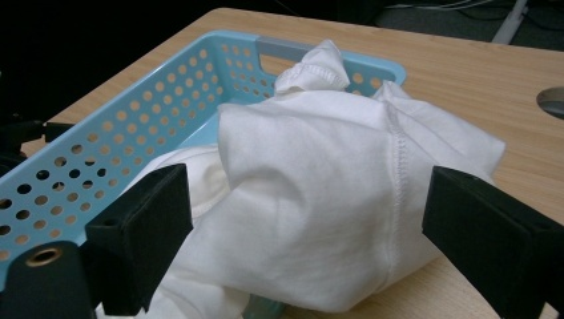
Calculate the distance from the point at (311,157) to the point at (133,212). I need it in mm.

about 67 mm

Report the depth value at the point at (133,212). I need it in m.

about 0.07 m

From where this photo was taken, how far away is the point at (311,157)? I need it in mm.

about 113 mm

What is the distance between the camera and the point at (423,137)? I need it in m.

about 0.14 m

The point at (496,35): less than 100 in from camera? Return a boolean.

true

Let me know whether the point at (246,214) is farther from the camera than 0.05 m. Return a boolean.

true

